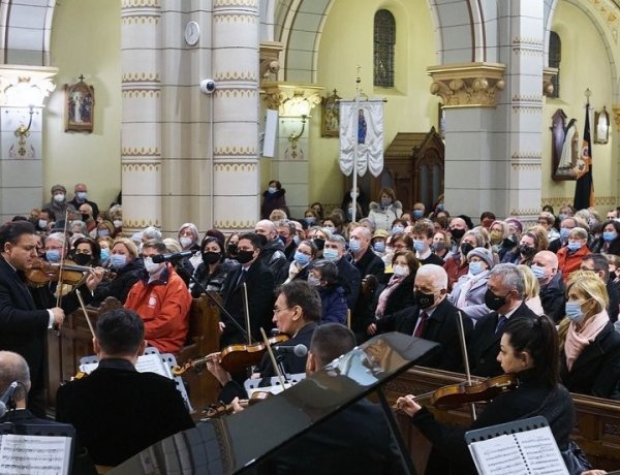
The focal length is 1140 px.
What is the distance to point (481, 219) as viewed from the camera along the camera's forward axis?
16.5m

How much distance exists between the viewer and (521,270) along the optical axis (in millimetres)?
7223

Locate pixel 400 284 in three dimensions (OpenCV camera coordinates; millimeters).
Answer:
(704, 366, 8844)

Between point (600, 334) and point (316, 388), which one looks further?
point (600, 334)

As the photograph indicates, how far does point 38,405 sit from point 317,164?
1480 centimetres

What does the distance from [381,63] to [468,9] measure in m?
5.83

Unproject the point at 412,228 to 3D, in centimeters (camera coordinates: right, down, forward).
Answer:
(103, -9, 1137)

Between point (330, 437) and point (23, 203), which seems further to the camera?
point (23, 203)

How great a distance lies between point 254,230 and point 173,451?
30.5 feet

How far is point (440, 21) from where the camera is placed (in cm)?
1719

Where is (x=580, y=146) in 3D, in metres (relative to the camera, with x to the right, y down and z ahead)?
(5.84, -1.98, 24.53)

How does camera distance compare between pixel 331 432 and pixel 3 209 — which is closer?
pixel 331 432

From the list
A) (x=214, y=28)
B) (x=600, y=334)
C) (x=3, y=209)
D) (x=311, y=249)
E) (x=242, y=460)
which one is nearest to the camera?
(x=242, y=460)

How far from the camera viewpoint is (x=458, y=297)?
29.6 ft

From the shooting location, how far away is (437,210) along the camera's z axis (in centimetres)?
1706

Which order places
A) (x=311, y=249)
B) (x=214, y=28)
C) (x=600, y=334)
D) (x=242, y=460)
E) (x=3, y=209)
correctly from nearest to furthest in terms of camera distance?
(x=242, y=460) < (x=600, y=334) < (x=311, y=249) < (x=214, y=28) < (x=3, y=209)

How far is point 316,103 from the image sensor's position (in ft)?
66.7

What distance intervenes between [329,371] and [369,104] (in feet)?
40.6

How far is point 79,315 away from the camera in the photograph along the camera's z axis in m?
9.50

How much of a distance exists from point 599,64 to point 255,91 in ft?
45.4

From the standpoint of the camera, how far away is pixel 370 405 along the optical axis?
376 centimetres

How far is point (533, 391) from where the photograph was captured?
4730 millimetres

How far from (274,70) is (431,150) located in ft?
23.6
